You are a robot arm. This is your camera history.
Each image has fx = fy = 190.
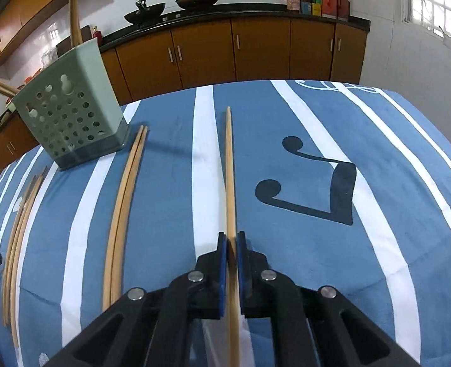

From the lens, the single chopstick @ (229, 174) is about 16.3 centimetres away.
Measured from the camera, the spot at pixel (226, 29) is 93.9 centimetres away.
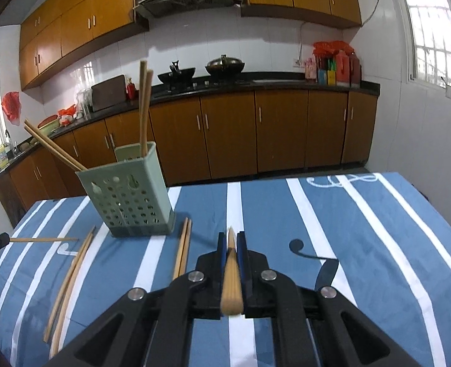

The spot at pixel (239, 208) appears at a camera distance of 35.2 centimetres.
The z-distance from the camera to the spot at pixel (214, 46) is 147.4 centimetres.
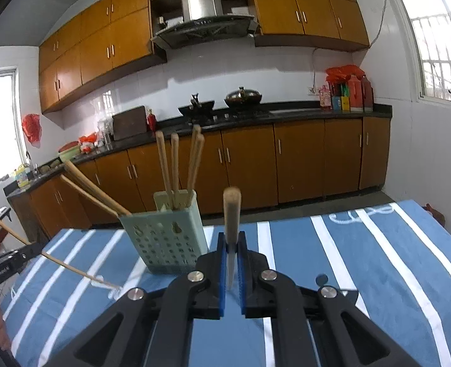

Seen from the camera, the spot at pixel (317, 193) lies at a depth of 151.4 centimetres.
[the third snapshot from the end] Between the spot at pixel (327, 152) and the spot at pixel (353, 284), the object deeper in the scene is the spot at pixel (327, 152).
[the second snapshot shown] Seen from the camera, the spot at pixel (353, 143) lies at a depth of 144.0 centimetres.
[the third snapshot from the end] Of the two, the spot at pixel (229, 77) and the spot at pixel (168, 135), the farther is the spot at pixel (229, 77).
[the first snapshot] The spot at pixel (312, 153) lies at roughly 17.8 centimetres from the camera.
